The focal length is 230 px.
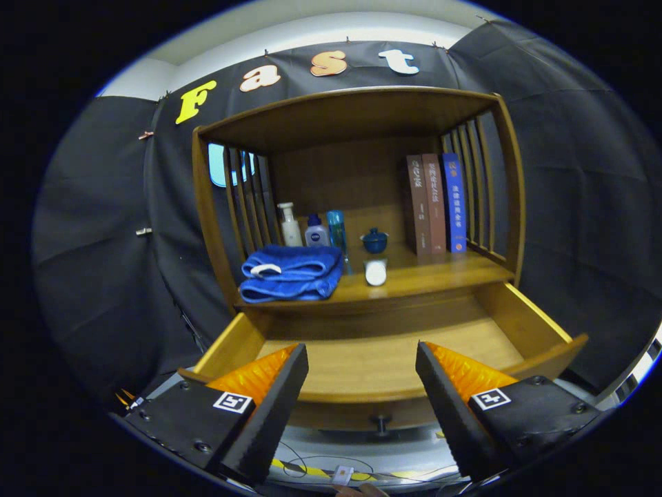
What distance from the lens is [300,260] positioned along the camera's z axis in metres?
0.421

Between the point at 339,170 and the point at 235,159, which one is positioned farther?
the point at 339,170

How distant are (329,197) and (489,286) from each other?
509 mm

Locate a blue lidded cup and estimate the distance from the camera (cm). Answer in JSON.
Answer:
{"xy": [374, 240], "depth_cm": 55.1}

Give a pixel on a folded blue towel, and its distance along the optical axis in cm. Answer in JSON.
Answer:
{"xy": [291, 273], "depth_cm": 39.9}

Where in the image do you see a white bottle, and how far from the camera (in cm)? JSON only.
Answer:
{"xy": [289, 224], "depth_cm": 56.9}

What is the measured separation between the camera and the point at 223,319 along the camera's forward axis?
1178 millimetres

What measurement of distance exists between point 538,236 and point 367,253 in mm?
755

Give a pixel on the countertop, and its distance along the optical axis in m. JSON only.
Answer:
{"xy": [439, 276], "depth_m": 0.373}

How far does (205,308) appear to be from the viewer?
1.147 meters

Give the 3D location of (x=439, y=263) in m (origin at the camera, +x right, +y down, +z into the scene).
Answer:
(0.228, 0.035, 0.437)

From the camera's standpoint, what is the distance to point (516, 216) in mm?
286

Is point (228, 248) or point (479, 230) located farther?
point (228, 248)

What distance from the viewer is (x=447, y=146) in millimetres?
535

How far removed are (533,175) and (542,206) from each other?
0.518 feet

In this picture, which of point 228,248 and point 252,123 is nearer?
point 252,123

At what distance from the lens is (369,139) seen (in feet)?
1.942

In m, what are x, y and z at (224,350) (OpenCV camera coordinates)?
(-0.181, 0.185, 0.304)

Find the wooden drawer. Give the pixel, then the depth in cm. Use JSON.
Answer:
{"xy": [391, 359], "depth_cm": 33.4}

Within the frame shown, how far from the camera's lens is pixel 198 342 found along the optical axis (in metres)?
1.172

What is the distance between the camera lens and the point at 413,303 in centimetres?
47.5

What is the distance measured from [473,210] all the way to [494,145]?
56.5 centimetres

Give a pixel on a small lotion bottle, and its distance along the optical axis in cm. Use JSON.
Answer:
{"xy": [316, 232], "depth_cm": 58.1}
